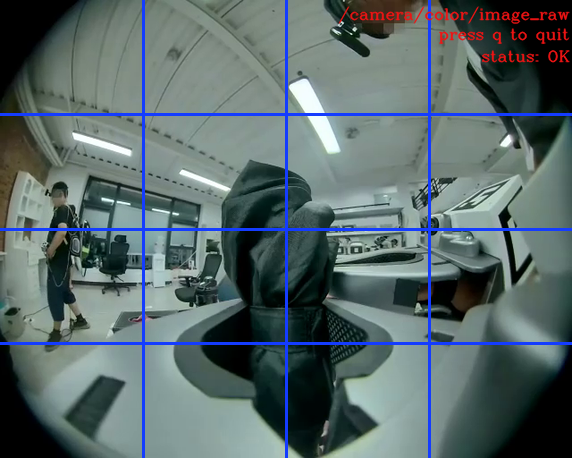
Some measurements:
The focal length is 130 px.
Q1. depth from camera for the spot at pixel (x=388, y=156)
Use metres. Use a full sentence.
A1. The estimated depth of the spot at pixel (x=388, y=156) from the camera is 2.15 m.

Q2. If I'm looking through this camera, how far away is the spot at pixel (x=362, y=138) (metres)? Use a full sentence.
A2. In camera coordinates, the spot at pixel (x=362, y=138) has a depth of 1.83 m.

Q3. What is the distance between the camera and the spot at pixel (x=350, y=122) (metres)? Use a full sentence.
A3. Looking through the camera, the spot at pixel (x=350, y=122) is about 1.56 m away.

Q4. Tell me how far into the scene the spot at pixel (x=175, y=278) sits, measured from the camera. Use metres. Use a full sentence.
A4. Measured from the camera, the spot at pixel (x=175, y=278) is 3.05 m away.

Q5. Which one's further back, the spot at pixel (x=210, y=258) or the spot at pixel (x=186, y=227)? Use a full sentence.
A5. Depth comparison of the spot at pixel (x=210, y=258) and the spot at pixel (x=186, y=227): the farther is the spot at pixel (x=186, y=227).

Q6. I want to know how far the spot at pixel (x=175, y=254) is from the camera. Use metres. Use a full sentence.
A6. Looking through the camera, the spot at pixel (x=175, y=254) is about 3.46 m away.

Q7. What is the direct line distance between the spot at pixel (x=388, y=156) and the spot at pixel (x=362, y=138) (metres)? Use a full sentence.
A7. Measured in 3D, the distance from the spot at pixel (x=388, y=156) to the spot at pixel (x=362, y=138) is 0.86 m.

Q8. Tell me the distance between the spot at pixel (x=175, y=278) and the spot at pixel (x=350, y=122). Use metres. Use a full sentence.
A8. In the real scene, the spot at pixel (x=175, y=278) and the spot at pixel (x=350, y=122) are separated by 5.18 m, point to point.

